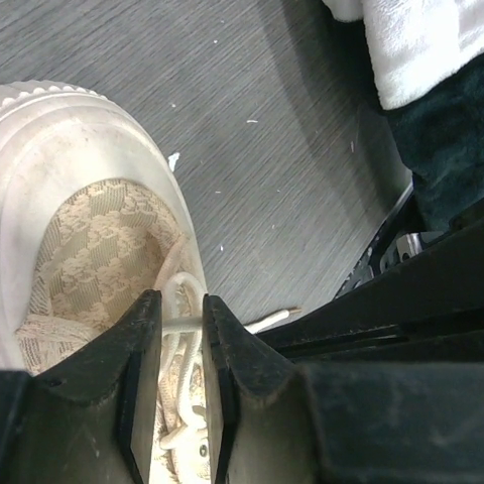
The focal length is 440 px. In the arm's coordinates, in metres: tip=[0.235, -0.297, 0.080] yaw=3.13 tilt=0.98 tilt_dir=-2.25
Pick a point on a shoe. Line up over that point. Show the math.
Shoe: at (56, 231)
Going straight down, the gripper lands at: (124, 280)
Error right in the image ≈ -0.036 m
Error up in the image ≈ 0.025 m
Image right, in the arm's axes = (cos(yaw), sin(yaw)) = (cos(3.13), sin(3.13)) = (-1.000, 0.012)
Image up, in the arm's axes = (-sin(yaw), cos(yaw)) = (-0.012, -1.000)
Move = error right × image right + error up × image up = -0.036 × (-1.000, 0.012) + 0.025 × (-0.012, -1.000) = (0.036, -0.025) m
Goal = tip + move = (0.235, -0.297) + (0.036, -0.025) = (0.271, -0.322) m
Length of the move = √(0.036² + (-0.025)²) = 0.044 m
Lined up to begin with (within 0.02 m)? 0.044 ≥ 0.02, so no
